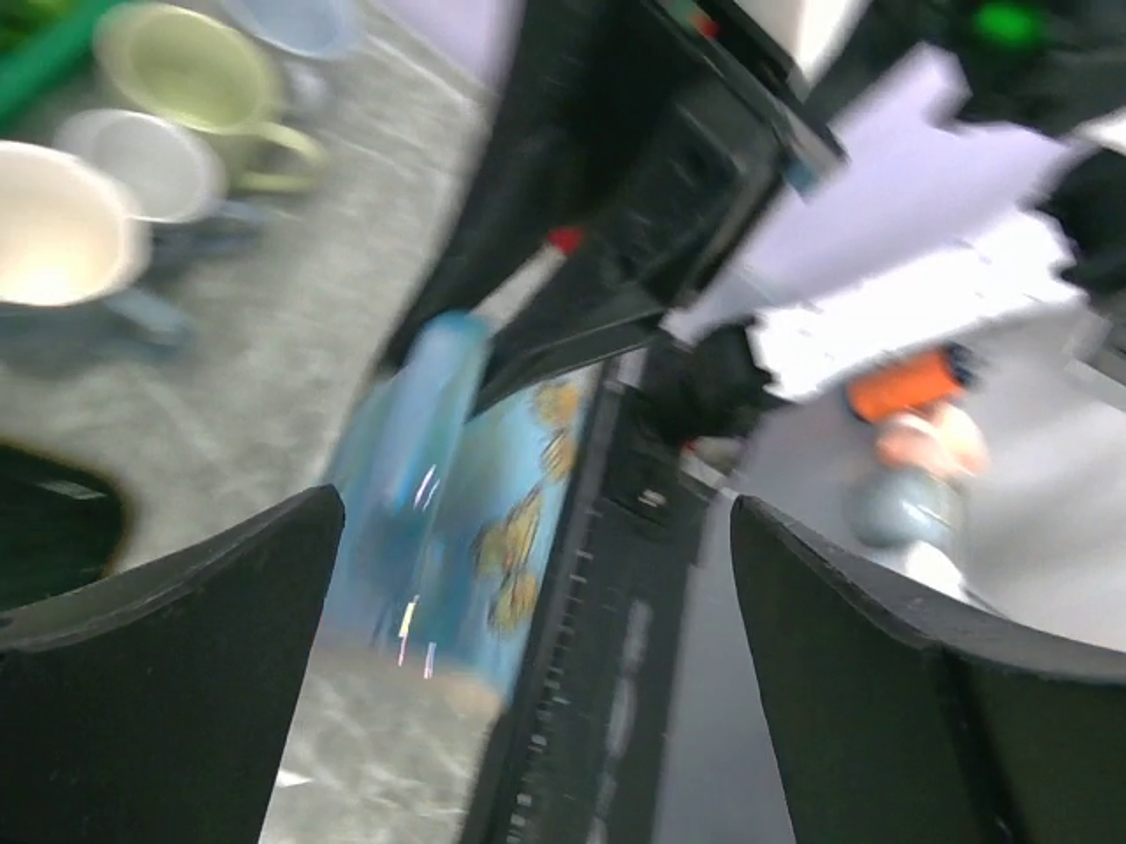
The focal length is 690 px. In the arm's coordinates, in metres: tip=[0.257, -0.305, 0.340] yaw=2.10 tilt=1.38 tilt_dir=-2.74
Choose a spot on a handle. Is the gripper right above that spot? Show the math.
Handle: at (162, 324)
Where the gripper would land: (425, 566)
Offset right in the picture: about -0.089 m
Offset up in the picture: about 0.140 m
Picture right, in the arm's axes = (cos(yaw), sin(yaw)) = (cos(2.10), sin(2.10)) = (-0.505, 0.863)
Picture up, in the arm's axes = (-sin(yaw), cos(yaw)) = (-0.863, -0.505)
Move = offset right * picture right + offset up * picture up = -0.089 * (-0.505, 0.863) + 0.140 * (-0.863, -0.505) = (-0.076, -0.148) m
Target = tip + move = (0.257, -0.305) + (-0.076, -0.148) = (0.181, -0.453) m
Distance to move = sqrt((-0.076)^2 + (-0.148)^2) = 0.166 m
Lined up (within 0.02 m)? 0.166 >= 0.02, so no
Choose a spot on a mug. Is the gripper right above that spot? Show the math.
Mug: at (178, 65)
Where the gripper would land: (425, 566)
Offset right in the picture: about -0.125 m
Offset up in the picture: about 0.339 m
Picture right, in the arm's axes = (cos(yaw), sin(yaw)) = (cos(2.10), sin(2.10)) = (-0.505, 0.863)
Picture up, in the arm's axes = (-sin(yaw), cos(yaw)) = (-0.863, -0.505)
Move = offset right * picture right + offset up * picture up = -0.125 * (-0.505, 0.863) + 0.339 * (-0.863, -0.505) = (-0.229, -0.279) m
Target = tip + move = (0.257, -0.305) + (-0.229, -0.279) = (0.028, -0.584) m
Distance to move = sqrt((-0.229)^2 + (-0.279)^2) = 0.361 m
Lined up (within 0.02 m)? 0.361 >= 0.02, so no
